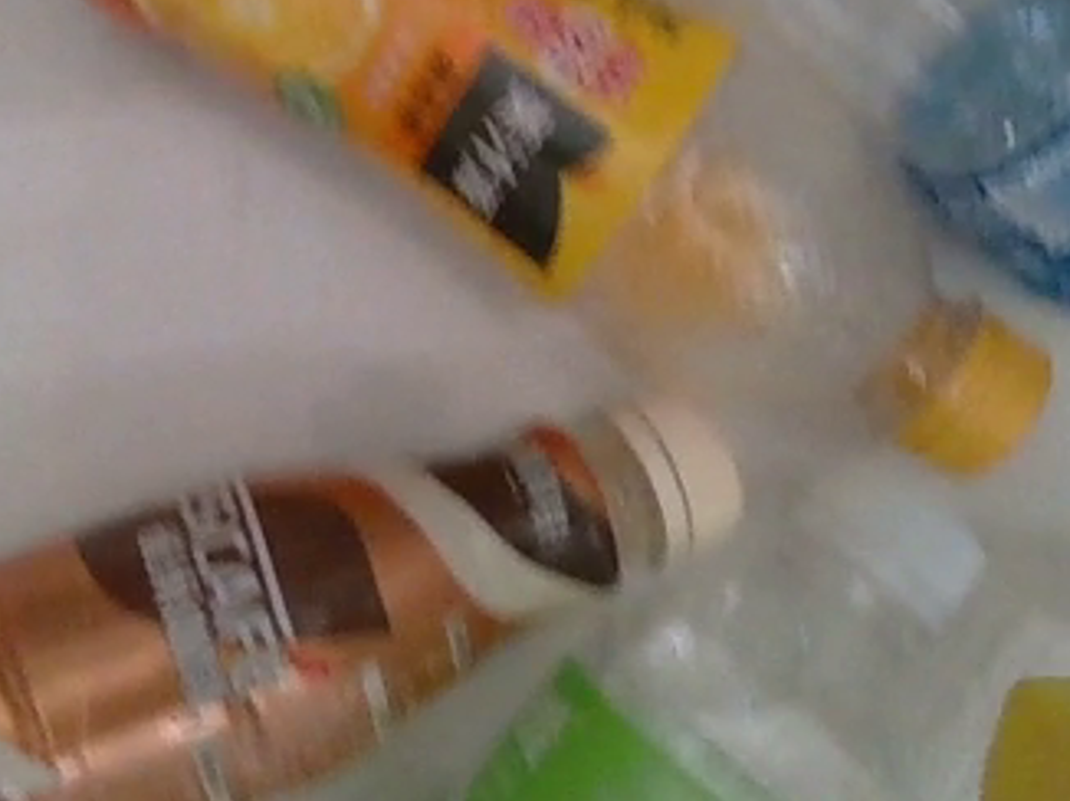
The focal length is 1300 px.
### How much jaw opening does the loose yellow cap near (973, 385) require?
(A) 2.8 cm (B) 5.1 cm (C) 9.6 cm
A

### I need the actual distance from the copper-labelled bottle near (234, 658) to the orange bottle near (382, 24), not the on-screen one.
(A) 6.8 cm (B) 29.2 cm (C) 18.0 cm (D) 11.1 cm
D

